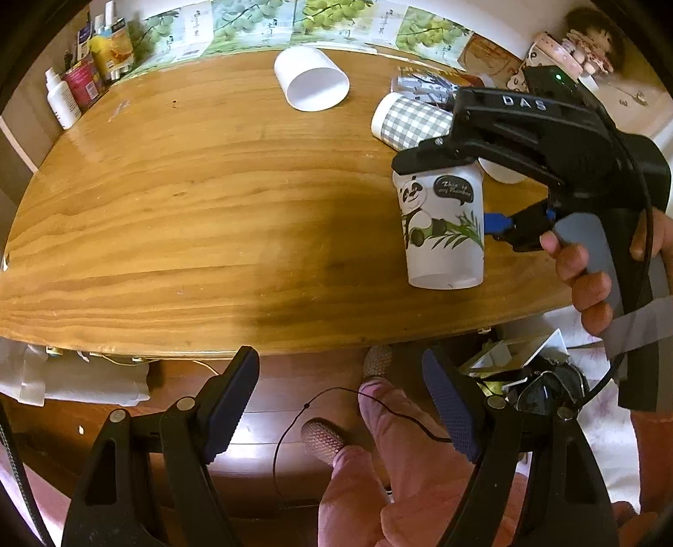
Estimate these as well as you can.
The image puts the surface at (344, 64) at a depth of 11.7 inches.
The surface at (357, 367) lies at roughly 33.8 inches from the camera.
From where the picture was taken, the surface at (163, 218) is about 6.8 inches away.
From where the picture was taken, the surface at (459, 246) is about 5.5 inches away.
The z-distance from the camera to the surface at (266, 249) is 7.0 inches.
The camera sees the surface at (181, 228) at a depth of 6.8 inches.
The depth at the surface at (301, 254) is 7.1 inches.
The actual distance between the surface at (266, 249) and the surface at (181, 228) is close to 2.8 inches.
